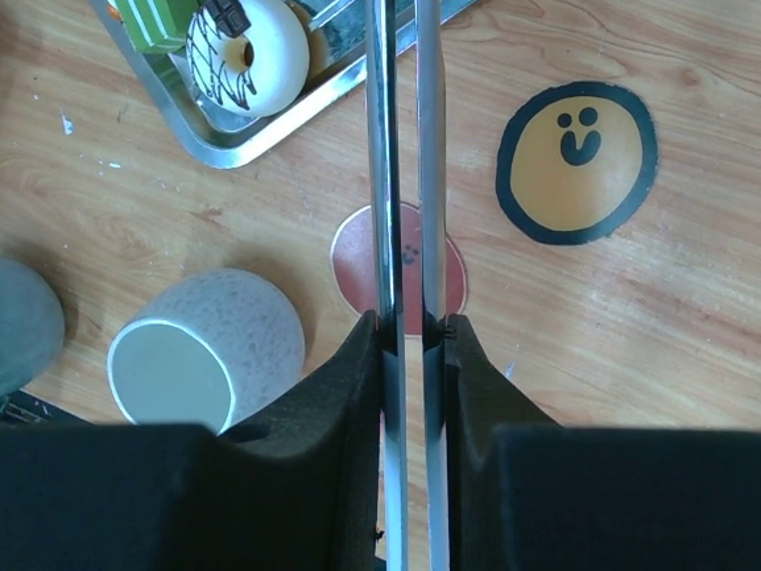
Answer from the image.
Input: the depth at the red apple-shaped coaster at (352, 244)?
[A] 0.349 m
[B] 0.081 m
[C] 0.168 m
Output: [A]
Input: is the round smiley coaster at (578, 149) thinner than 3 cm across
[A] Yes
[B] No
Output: [B]
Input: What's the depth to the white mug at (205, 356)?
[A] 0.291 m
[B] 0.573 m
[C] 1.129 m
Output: [A]
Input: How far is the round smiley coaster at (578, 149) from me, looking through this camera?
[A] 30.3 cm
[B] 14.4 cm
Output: [A]
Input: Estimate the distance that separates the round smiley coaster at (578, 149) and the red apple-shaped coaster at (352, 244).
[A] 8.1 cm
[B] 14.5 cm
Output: [B]
